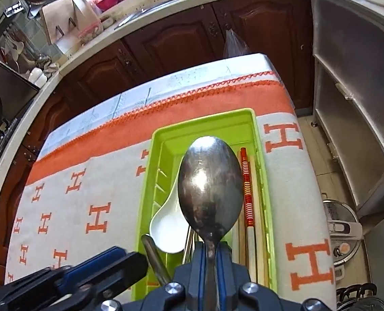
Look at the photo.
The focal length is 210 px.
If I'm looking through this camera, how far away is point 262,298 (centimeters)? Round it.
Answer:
About 6 cm.
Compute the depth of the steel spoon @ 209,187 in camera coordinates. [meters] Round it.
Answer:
About 0.12 m.
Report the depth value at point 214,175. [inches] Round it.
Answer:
About 5 in.
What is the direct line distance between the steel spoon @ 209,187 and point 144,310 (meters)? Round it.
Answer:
About 0.07 m.
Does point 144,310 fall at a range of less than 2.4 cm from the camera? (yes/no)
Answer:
No.
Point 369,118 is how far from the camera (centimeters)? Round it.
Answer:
About 41 cm.
